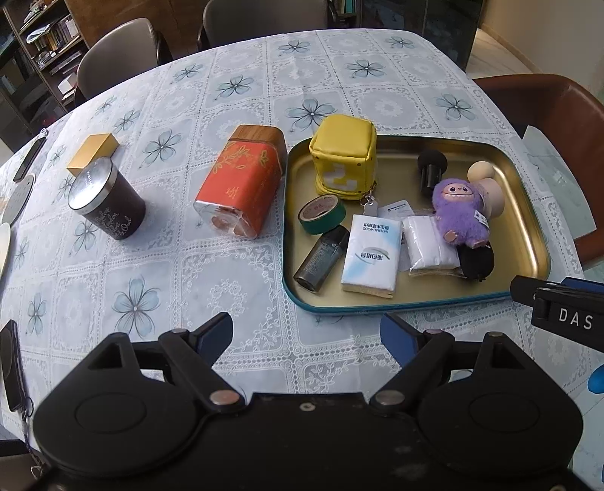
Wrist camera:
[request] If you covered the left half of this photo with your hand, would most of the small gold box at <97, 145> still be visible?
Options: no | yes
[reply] no
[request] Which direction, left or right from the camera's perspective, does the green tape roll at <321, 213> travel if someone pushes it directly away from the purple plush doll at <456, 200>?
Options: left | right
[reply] left
